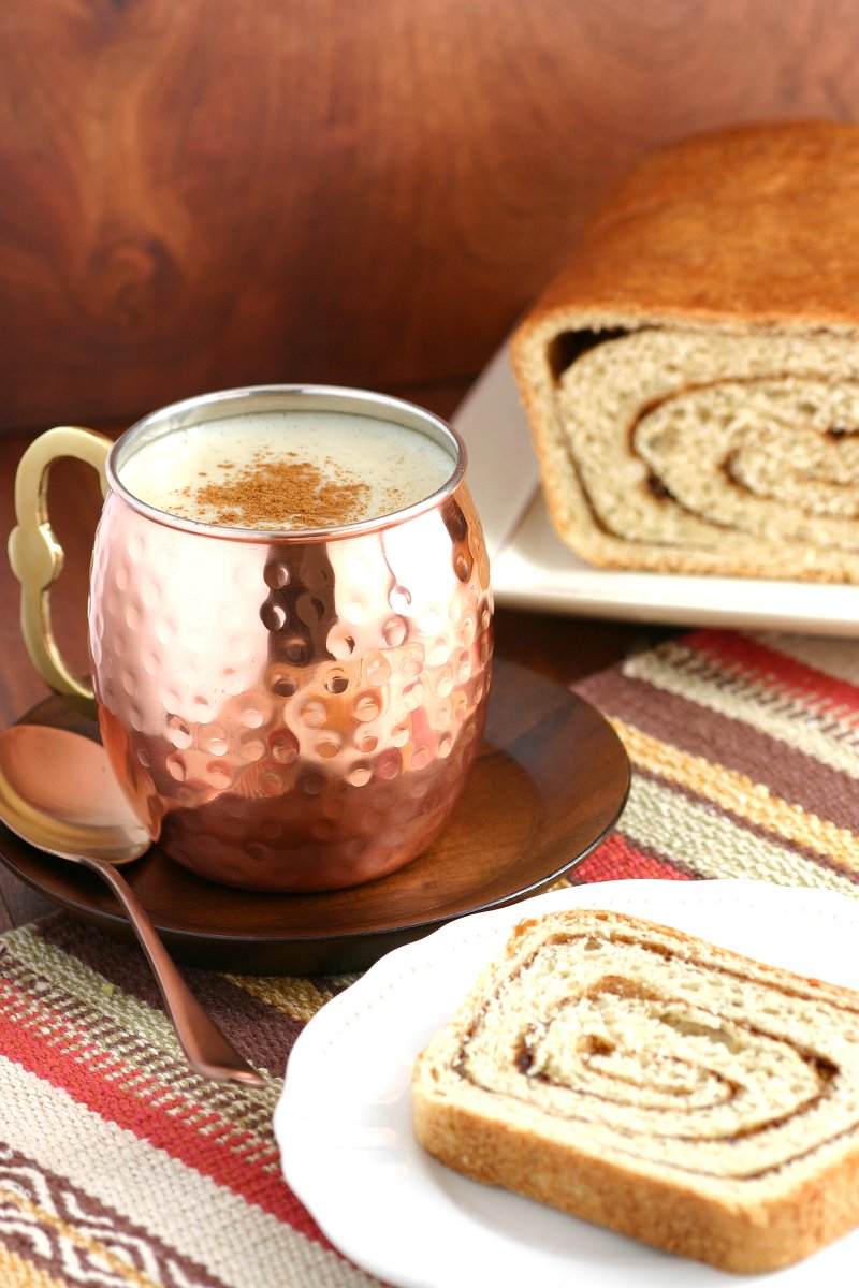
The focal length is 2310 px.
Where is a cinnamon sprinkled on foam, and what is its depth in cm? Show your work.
Pixel: (282, 495)
Opposite edges: (183, 495), (367, 495)
Size in pixels = 367 − 183 = 184 px
Actual size ≈ 4.0 cm
Depth = focal length × actual size ÷ size in pixels = 2310 × 4.0 ÷ 184 = 50.2 cm
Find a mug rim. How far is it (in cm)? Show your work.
Pixel: (288, 401)
Opposite edges: (110, 453), (465, 449)
Size in pixels = √((465 − 110)² + (453 − 449)²) = 355 px
Actual size ≈ 8.0 cm
Depth = focal length × actual size ÷ size in pixels = 2310 × 8.0 ÷ 355 = 52.1 cm
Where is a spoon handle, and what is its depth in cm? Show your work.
Pixel: (179, 994)
Opposite edges: (86, 855), (244, 1084)
Size in pixels = √((244 − 86)² + (1084 − 855)²) = 278 px
Actual size ≈ 5.5 cm
Depth = focal length × actual size ÷ size in pixels = 2310 × 5.5 ÷ 278 = 45.7 cm
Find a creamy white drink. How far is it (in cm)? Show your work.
Pixel: (286, 470)
Opposite edges: (118, 476), (453, 463)
Size in pixels = √((453 − 118)² + (476 − 463)²) = 335 px
Actual size ≈ 7.4 cm
Depth = focal length × actual size ÷ size in pixels = 2310 × 7.4 ÷ 335 = 51.0 cm
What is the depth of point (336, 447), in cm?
52.2
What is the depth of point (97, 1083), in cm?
47.2
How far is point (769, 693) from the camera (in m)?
0.626
